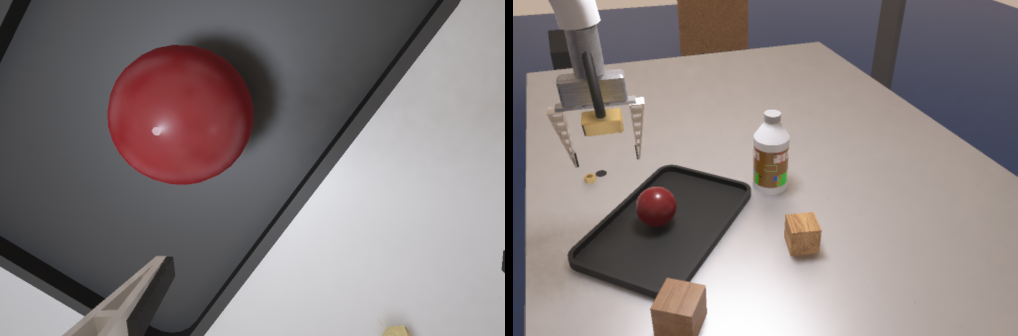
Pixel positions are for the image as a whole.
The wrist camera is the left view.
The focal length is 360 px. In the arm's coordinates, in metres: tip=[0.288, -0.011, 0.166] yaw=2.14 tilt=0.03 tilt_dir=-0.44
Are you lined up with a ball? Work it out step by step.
Ball: pixel (180, 114)
Spot straight below the gripper: (320, 148)
Error right in the image ≈ -0.057 m
Error up in the image ≈ 0.033 m
Image right, in the arm's axes = (cos(yaw), sin(yaw)) = (cos(2.14), sin(2.14)) = (-0.539, 0.842)
Image up, in the arm's axes = (-sin(yaw), cos(yaw)) = (-0.842, -0.539)
Move = error right × image right + error up × image up = -0.057 × (-0.539, 0.842) + 0.033 × (-0.842, -0.539) = (0.003, -0.066) m
New position = tip + move = (0.288, -0.011) + (0.003, -0.066) = (0.291, -0.077) m
Distance to move = √(0.003² + (-0.066)²) = 0.066 m
Lined up (within 0.02 m)? 0.066 ≥ 0.02, so no
